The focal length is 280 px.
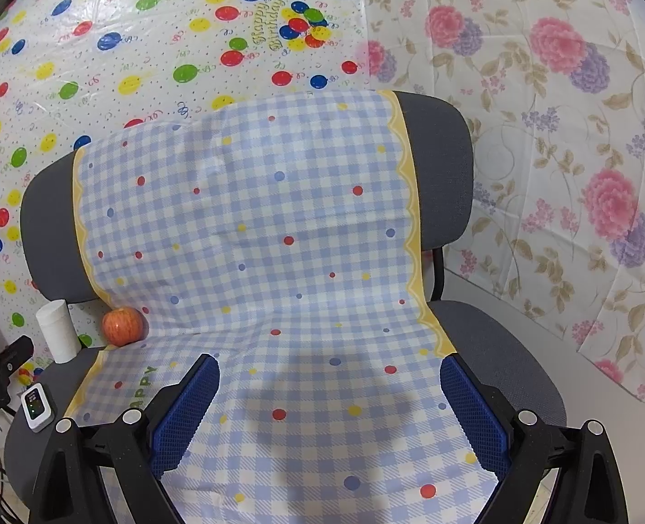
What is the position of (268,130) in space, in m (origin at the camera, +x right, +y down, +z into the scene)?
(-0.081, -0.197, 0.384)

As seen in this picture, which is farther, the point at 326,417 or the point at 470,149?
the point at 470,149

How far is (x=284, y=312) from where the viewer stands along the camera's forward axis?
0.454m

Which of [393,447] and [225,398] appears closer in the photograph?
[393,447]

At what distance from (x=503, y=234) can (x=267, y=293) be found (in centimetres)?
45.9

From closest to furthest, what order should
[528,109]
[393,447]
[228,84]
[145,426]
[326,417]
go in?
[145,426], [393,447], [326,417], [528,109], [228,84]

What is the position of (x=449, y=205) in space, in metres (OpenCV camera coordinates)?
(0.208, -0.096, 0.424)

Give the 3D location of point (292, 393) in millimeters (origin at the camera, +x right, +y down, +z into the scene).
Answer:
(-36, 152, 300)

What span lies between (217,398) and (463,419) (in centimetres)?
29.5

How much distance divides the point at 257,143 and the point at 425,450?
44.7cm

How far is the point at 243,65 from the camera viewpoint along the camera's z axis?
1.615ft

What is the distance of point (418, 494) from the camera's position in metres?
0.178

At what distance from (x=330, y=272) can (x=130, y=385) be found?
36.4cm

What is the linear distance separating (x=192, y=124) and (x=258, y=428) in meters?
0.414

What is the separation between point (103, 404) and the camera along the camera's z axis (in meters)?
0.269

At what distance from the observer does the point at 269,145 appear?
1.268 ft

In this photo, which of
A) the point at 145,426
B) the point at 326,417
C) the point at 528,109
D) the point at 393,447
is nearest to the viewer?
the point at 145,426

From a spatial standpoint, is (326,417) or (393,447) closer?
(393,447)

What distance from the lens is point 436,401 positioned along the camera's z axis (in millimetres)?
273

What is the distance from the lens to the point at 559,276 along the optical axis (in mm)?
370

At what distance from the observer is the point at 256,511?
168 mm

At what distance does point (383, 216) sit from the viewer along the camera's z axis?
1.388 ft

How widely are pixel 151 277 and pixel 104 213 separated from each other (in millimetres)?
137
